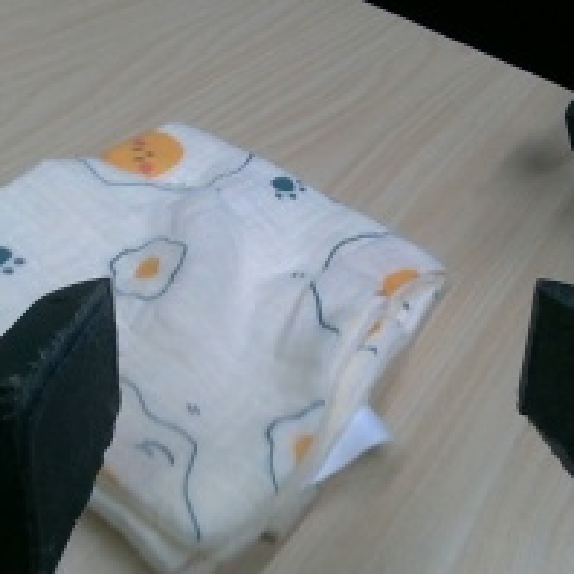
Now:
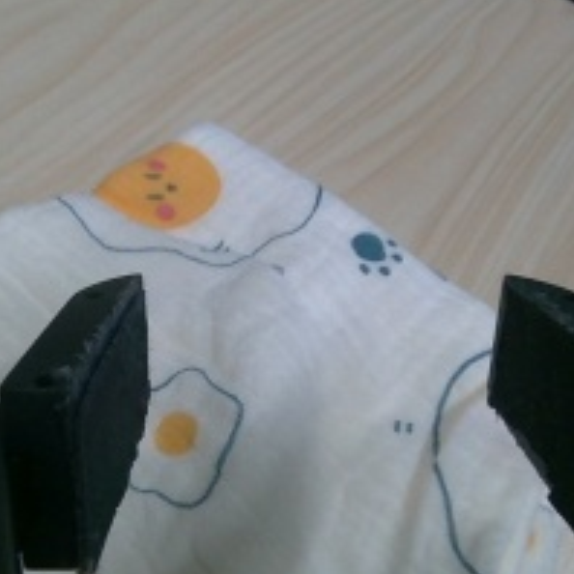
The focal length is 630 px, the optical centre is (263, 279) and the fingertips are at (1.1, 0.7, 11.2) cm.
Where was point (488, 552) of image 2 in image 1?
[340, 321]
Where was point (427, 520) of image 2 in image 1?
[304, 310]
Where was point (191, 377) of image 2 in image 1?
[157, 242]
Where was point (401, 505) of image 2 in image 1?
[291, 307]
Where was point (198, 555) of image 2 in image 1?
[158, 318]
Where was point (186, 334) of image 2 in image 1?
[155, 223]
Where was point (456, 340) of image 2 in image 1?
[339, 230]
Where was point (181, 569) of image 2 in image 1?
[148, 325]
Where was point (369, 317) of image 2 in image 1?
[279, 219]
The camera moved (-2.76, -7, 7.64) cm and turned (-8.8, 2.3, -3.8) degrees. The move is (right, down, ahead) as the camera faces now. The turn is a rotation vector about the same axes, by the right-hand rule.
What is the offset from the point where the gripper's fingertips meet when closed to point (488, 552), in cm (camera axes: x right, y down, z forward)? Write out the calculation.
Match in image 1: (340, 321)
Lens distortion: small
Corrected for the turn = (340, 321) rotated by (8.8, -2.3, 3.8) degrees = (315, 228)
Parallax in y = 228 - 552 = -324 px
Pixels from centre = 228 - 279 = -51 px
Depth = (focal length * move down - pixels from centre * move ahead) / parallax = (630 * (-7) - (-51) * 7.64) / (-324) = (-4410 - (-389.64)) / (-324) = -4020.36 / (-324) = 12.4 cm
Right of the camera = (x - centre x) * depth / focal length = (488 - 263) * 12.4 / 630 = 4.4 cm
Down from the camera = (y - centre y) * depth / focal length = (552 - 279) * 12.4 / 630 = 5.4 cm
Offset = (right, down, depth) - fingertips = (4.4, 5.4, 12.4) - (1.1, 0.7, 11.2) = (3.3, 4.7, 1.2) cm
Is that point where the fingertips would close? no
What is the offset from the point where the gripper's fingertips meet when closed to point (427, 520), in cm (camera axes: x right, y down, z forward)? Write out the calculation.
Match in image 1: (304, 310)
Lens distortion: small
Corrected for the turn = (304, 310) rotated by (8.8, -2.3, 3.8) degrees = (280, 215)
Parallax in y = 215 - 520 = -305 px
Pixels from centre = 215 - 279 = -64 px
Depth = (focal length * move down - pixels from centre * move ahead) / parallax = (630 * (-7) - (-64) * 7.64) / (-305) = (-4410 - (-488.96)) / (-305) = -3921.04 / (-305) = 12.9 cm
Right of the camera = (x - centre x) * depth / focal length = (427 - 263) * 12.9 / 630 = 3.4 cm
Down from the camera = (y - centre y) * depth / focal length = (520 - 279) * 12.9 / 630 = 4.9 cm
Offset = (right, down, depth) - fingertips = (3.4, 4.9, 12.9) - (1.1, 0.7, 11.2) = (2.3, 4.2, 1.7) cm
Is that point where the fingertips would close? no
